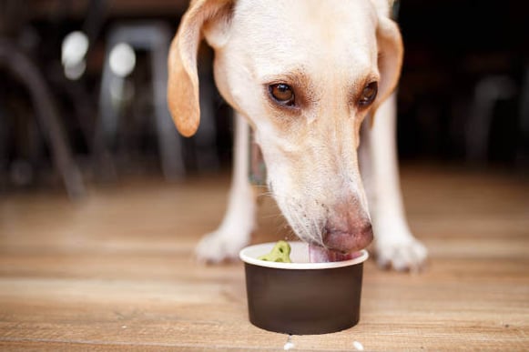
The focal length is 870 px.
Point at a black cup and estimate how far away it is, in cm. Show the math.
Pixel: (302, 291)
Edges: (246, 285), (360, 298)
Apparent span = √((360 − 246)² + (298 − 285)²) = 115 px
Actual span ≈ 9.9 cm
Distance from the camera = focal length × actual span ÷ apparent span = 870 × 9.9 ÷ 115 = 74.9 cm
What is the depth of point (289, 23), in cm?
84.5
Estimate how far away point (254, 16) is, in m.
0.883
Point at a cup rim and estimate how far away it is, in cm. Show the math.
Pixel: (296, 247)
Edges: (239, 254), (365, 260)
Apparent span = √((365 − 239)² + (260 − 254)²) = 126 px
Actual span ≈ 11.9 cm
Distance from the camera = focal length × actual span ÷ apparent span = 870 × 11.9 ÷ 126 = 82.2 cm
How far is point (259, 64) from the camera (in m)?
0.857
